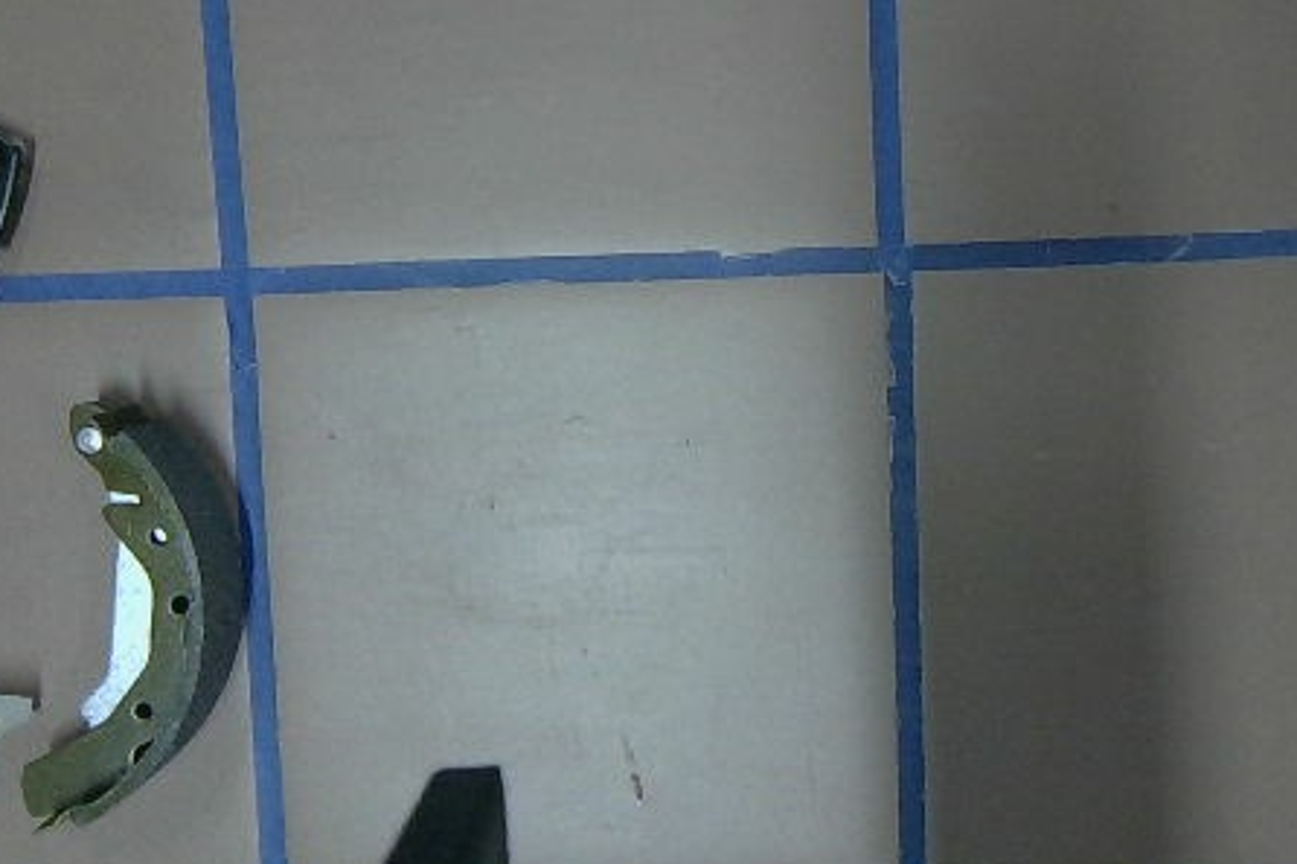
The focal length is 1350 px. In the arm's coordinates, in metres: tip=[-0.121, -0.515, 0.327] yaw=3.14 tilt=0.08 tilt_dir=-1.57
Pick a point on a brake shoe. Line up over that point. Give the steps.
Brake shoe: at (149, 609)
Where the gripper would land: (847, 430)
Error right in the picture ≈ -0.255 m
Error up in the picture ≈ -0.059 m
Picture right, in the arm's axes = (cos(yaw), sin(yaw)) = (cos(3.14), sin(3.14)) = (-1.000, 0.002)
Picture up, in the arm's axes = (-sin(yaw), cos(yaw)) = (-0.002, -1.000)
Move = error right × picture right + error up × picture up = -0.255 × (-1.000, 0.002) + (-0.059) × (-0.002, -1.000) = (0.255, 0.058) m
Goal = tip + move = (-0.121, -0.515) + (0.255, 0.058) = (0.134, -0.457) m
Distance to move = √(0.255² + 0.058²) = 0.262 m
Lined up already (within 0.02 m)? 0.262 ≥ 0.02, so no
